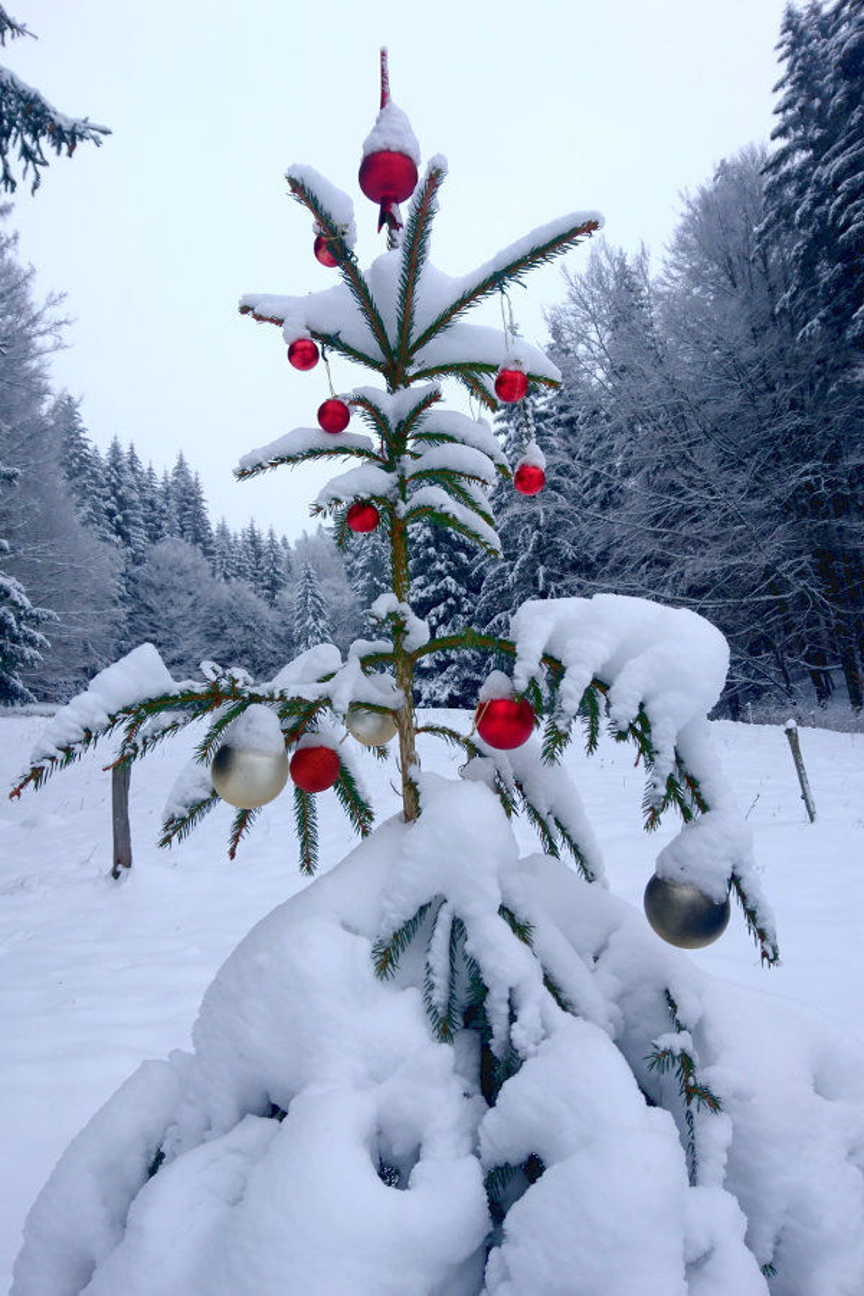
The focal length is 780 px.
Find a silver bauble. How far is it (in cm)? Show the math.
Position in the image: (684, 913)
Edge pixels: (645, 893), (722, 933)
Size in pixels = sqrt((722 - 645)**2 + (933 - 893)**2) = 87 px
Physical size ~ 7.6 cm
Distance = focal length * physical size / size in pixels = 780 * 7.6 / 87 = 68.1 cm
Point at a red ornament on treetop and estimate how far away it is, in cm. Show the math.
Position in the image: (388, 159)
Edge pixels: (386, 51), (389, 225)
Size in pixels = sqrt((389 - 386)**2 + (225 - 51)**2) = 174 px
Physical size ~ 19.9 cm
Distance = focal length * physical size / size in pixels = 780 * 19.9 / 174 = 89.2 cm
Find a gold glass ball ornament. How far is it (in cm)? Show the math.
Position in the image: (251, 761)
Edge pixels: (239, 808), (262, 706)
Size in pixels = sqrt((262 - 239)**2 + (808 - 706)**2) = 105 px
Physical size ~ 9.7 cm
Distance = focal length * physical size / size in pixels = 780 * 9.7 / 105 = 72.1 cm
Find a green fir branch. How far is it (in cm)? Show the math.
Position in the image: (415, 259)
Edge pixels: (399, 372), (431, 167)
Size in pixels = sqrt((431 - 399)**2 + (372 - 167)**2) = 207 px
Physical size ~ 22.4 cm
Distance = focal length * physical size / size in pixels = 780 * 22.4 / 207 = 84.4 cm
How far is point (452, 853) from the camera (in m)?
0.745
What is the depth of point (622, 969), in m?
0.808
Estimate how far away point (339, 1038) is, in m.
0.686
